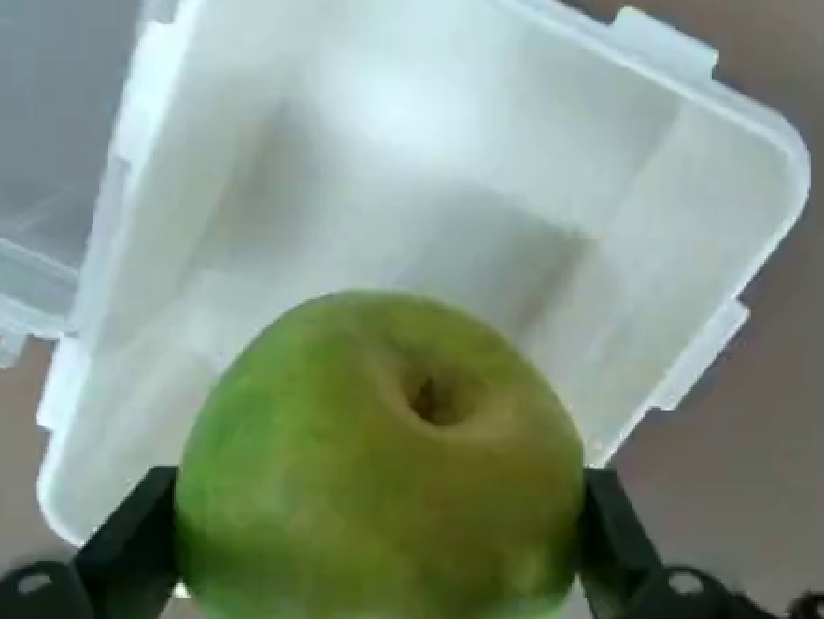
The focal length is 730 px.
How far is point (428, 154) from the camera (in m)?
0.272
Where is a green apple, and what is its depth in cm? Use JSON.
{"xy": [382, 483], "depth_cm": 11.6}
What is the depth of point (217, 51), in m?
0.184
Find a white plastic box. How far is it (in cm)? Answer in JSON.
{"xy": [357, 107], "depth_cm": 26.7}
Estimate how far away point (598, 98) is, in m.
0.253
